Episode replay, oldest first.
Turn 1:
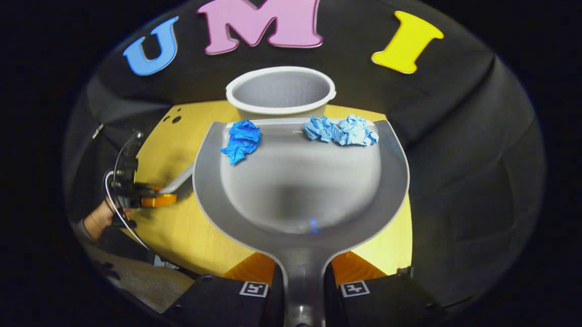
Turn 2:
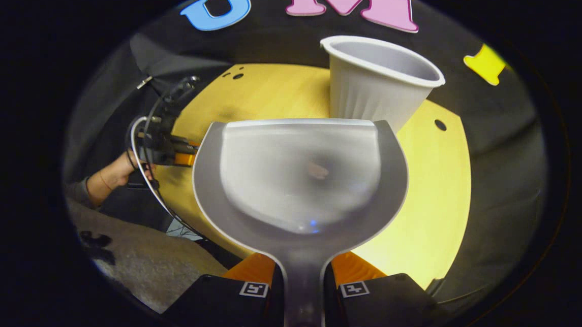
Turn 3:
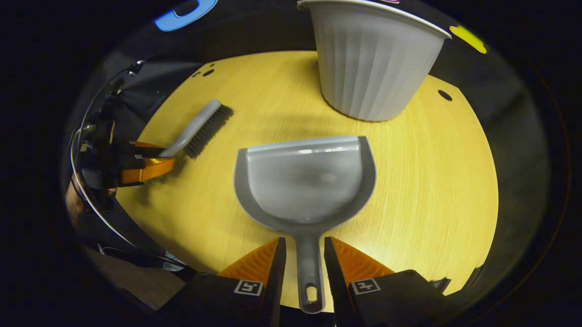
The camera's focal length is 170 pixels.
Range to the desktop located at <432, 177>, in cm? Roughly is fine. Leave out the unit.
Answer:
20
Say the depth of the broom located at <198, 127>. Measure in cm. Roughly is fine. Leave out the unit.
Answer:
27
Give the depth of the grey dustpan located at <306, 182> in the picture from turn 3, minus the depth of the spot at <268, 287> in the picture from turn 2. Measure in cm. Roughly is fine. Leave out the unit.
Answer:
17
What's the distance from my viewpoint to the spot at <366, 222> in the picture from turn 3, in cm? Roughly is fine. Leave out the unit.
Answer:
20
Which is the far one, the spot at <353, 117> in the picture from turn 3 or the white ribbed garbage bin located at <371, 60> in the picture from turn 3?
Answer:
spot at <353, 117> in the picture from turn 3
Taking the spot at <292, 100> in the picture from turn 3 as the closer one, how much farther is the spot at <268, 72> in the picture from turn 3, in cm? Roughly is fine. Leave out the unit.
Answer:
7
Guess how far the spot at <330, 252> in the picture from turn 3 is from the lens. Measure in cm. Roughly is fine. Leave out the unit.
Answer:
12
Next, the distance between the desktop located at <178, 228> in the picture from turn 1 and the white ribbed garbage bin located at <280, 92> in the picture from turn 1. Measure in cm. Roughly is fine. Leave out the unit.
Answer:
57
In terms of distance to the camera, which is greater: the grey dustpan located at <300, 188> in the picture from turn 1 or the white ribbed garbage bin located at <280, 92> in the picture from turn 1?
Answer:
white ribbed garbage bin
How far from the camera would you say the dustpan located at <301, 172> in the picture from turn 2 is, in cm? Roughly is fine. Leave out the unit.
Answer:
18
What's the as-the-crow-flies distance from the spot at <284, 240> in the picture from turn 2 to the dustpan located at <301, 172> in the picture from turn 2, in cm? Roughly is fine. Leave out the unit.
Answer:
8
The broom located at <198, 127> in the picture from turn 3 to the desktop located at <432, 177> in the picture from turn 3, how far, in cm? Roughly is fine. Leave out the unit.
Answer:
44
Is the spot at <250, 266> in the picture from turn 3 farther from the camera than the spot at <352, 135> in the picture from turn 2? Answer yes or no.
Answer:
No
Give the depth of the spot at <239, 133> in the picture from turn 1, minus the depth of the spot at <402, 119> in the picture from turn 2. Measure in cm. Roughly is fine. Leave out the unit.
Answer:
-6
